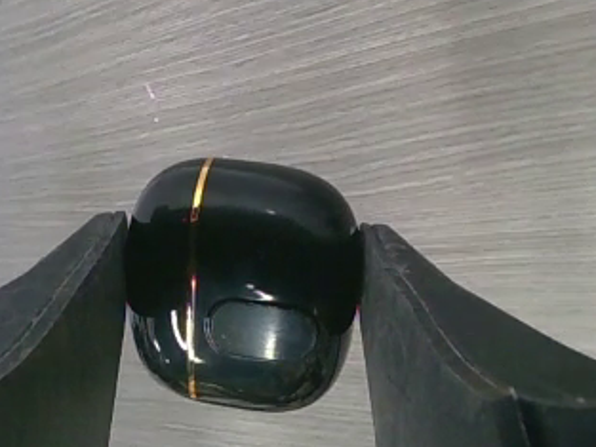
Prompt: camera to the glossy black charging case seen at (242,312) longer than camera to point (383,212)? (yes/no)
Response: no

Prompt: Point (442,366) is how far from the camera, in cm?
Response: about 8.2 centimeters

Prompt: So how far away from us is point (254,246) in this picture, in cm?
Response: about 13.4 centimeters

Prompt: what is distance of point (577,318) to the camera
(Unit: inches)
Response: about 12.8 inches

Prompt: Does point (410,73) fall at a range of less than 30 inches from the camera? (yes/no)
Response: yes

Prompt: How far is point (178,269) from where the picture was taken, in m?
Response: about 0.136 meters

